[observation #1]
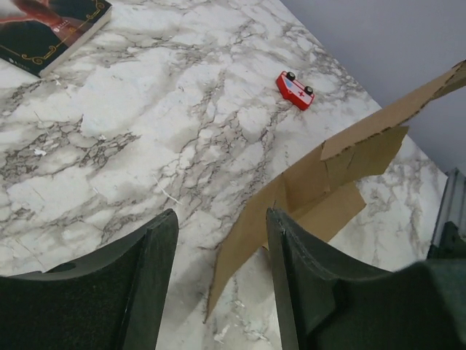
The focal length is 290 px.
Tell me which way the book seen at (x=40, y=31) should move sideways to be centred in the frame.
right
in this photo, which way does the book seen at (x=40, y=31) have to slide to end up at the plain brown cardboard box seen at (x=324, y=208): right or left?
right
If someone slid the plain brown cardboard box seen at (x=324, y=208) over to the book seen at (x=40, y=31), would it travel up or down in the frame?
up
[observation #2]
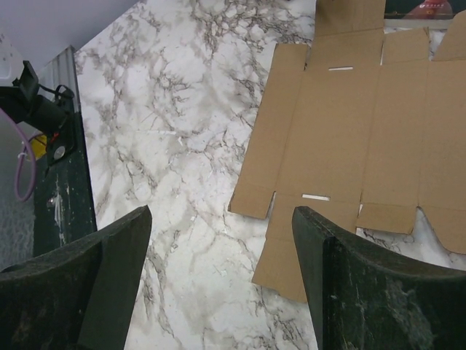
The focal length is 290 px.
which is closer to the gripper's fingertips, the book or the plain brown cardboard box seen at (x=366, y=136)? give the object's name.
the plain brown cardboard box
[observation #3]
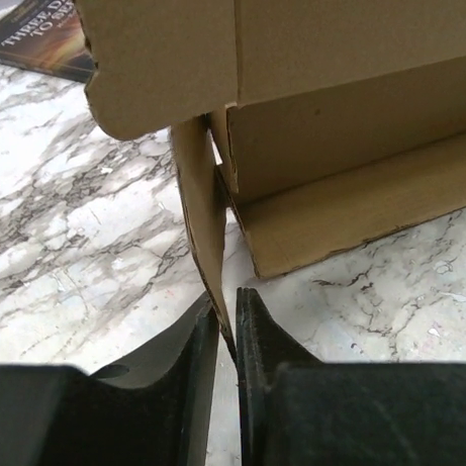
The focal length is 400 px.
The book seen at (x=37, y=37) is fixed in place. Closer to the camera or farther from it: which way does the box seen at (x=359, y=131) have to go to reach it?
farther
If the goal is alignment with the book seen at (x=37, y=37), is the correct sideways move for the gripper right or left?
left
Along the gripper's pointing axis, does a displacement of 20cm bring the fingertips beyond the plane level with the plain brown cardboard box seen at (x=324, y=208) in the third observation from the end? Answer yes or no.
yes
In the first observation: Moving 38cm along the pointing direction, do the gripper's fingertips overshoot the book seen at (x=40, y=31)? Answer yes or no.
yes
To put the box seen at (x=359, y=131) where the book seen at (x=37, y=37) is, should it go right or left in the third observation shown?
left
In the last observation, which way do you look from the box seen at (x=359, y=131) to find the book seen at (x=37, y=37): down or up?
up
